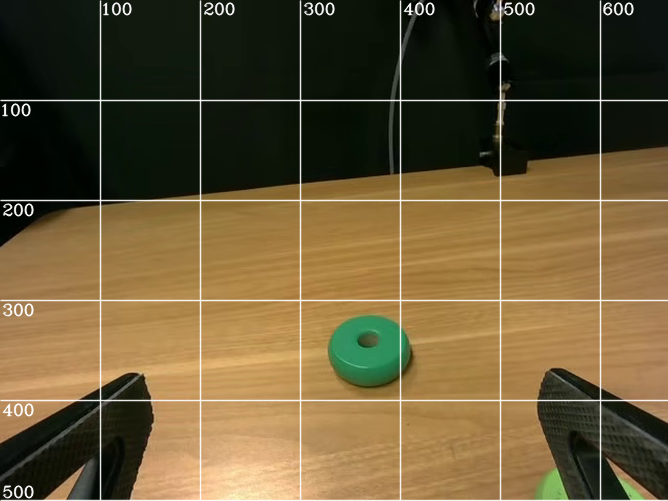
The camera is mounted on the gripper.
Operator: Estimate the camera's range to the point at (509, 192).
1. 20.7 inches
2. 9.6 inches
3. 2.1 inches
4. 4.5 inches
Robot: 1
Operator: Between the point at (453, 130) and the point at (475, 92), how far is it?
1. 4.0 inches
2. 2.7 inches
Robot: 2
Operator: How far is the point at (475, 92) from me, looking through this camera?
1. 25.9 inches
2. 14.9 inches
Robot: 1
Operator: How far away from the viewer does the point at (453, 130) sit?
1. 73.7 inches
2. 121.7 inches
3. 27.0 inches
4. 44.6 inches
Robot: 3
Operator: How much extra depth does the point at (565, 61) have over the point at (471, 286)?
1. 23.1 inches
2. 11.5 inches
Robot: 2
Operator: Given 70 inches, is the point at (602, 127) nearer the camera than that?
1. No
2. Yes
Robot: 2
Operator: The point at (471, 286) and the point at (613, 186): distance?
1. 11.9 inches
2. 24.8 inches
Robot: 1
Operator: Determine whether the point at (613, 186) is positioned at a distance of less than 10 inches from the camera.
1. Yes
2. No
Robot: 2
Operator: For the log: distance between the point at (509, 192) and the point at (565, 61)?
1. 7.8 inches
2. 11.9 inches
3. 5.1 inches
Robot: 2
